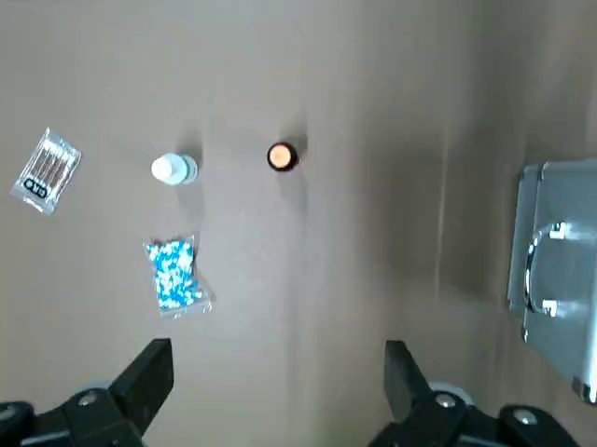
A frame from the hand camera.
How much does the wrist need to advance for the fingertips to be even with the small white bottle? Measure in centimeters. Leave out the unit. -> 38.2
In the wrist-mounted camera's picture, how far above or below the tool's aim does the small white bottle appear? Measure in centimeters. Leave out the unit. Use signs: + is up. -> +8.9
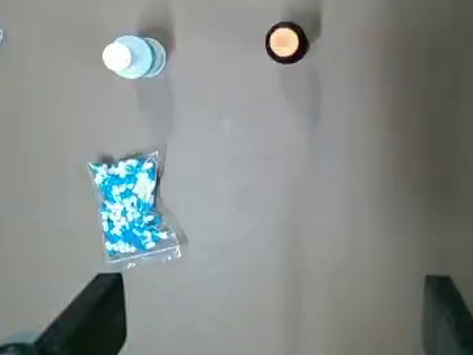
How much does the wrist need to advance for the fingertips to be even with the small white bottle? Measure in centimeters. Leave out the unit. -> 37.5
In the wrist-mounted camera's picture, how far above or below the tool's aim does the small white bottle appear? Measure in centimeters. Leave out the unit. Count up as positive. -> +6.6
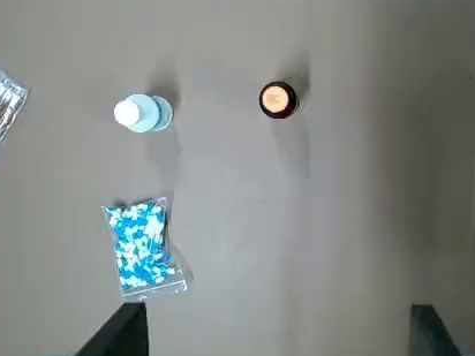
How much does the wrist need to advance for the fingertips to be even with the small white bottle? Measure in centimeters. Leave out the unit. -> 36.8
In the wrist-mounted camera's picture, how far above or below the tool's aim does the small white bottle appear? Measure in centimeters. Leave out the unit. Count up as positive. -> +6.6
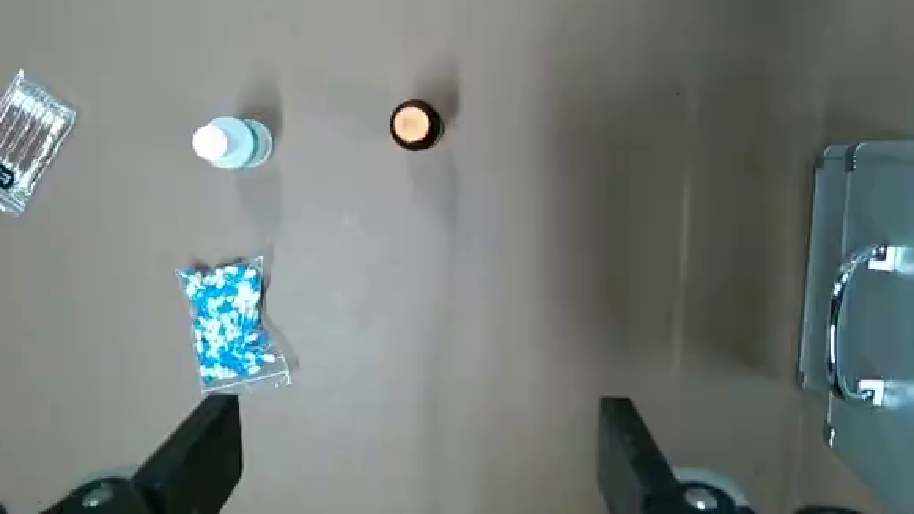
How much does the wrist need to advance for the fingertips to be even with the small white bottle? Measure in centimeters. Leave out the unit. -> 37.3
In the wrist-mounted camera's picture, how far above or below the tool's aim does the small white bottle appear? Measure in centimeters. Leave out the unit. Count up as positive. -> +5.9
